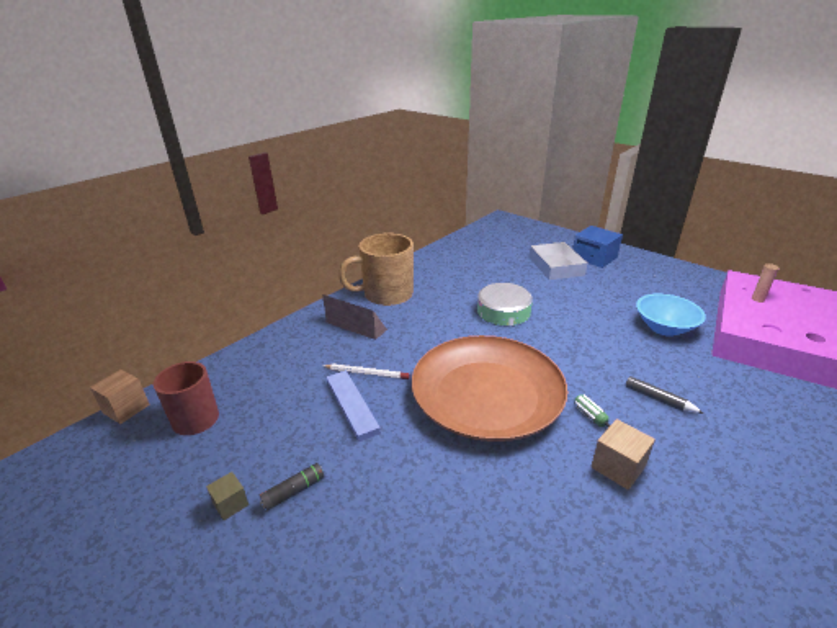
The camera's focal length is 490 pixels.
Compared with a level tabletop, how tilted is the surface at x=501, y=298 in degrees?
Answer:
Approximately 1 degree.
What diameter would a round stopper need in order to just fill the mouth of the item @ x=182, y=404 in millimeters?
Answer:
Approximately 51 mm.
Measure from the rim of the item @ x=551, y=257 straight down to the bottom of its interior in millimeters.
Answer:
Approximately 24 mm.
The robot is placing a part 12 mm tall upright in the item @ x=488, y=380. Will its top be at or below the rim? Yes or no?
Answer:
Yes.
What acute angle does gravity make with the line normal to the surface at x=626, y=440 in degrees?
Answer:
Approximately 0 degrees.
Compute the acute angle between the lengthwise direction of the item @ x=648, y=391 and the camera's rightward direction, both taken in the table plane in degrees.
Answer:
Approximately 41 degrees.
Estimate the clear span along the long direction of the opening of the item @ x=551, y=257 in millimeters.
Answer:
Approximately 88 mm.
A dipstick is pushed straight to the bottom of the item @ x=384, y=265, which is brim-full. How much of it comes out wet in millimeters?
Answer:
Approximately 85 mm.
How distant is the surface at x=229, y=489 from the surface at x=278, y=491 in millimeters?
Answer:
Approximately 47 mm.
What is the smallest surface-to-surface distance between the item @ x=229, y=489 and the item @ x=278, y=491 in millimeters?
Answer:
Approximately 11 mm.
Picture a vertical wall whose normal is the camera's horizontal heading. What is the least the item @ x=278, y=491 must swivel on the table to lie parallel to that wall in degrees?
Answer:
Approximately 38 degrees.
